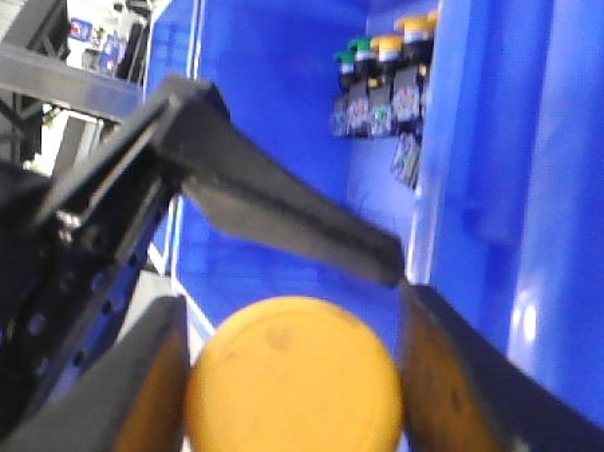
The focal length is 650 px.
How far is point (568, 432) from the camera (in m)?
0.071
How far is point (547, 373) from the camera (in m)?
0.126
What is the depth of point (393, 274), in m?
0.179
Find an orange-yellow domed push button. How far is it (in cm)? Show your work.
Position in the image: (295, 389)
Edges: (188, 396), (401, 396)
Size in pixels = 401 − 188 = 213 px
Real size ≈ 3.3 cm
Distance = focal length × real size / size in pixels = 650 × 3.3 / 213 = 10.1 cm
